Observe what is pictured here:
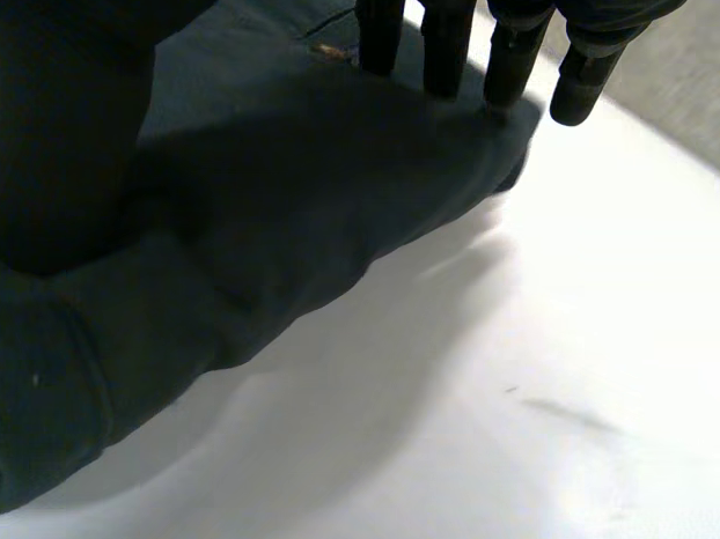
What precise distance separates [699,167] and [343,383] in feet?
1.799

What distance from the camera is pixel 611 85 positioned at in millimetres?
563

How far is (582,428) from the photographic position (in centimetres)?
16.6

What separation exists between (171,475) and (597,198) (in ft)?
1.030

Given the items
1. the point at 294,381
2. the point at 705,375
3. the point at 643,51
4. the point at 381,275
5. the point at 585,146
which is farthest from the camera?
the point at 643,51

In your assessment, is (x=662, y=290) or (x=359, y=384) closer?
(x=359, y=384)

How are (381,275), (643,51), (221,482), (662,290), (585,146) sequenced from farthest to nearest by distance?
(643,51) > (585,146) > (662,290) > (381,275) > (221,482)

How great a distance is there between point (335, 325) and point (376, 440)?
0.041m

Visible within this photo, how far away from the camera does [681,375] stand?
210 millimetres

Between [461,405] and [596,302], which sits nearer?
[461,405]

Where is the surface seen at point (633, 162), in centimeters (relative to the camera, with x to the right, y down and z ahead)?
(24.9, -9.7, 41.1)

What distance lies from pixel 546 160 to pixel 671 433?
209mm

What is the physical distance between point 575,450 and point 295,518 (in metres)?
0.102

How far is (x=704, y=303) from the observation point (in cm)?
26.8

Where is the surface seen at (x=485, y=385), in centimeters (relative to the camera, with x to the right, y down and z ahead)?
(4.5, 4.2, 16.3)

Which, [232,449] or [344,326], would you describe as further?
[344,326]

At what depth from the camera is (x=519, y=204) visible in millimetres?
268

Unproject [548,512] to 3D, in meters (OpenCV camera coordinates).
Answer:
(0.057, 0.073, 0.137)

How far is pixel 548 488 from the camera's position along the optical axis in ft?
0.470

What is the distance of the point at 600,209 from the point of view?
0.305 meters

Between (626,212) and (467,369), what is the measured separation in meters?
0.230

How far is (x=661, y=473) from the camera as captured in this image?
16.5cm

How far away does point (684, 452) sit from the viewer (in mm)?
177
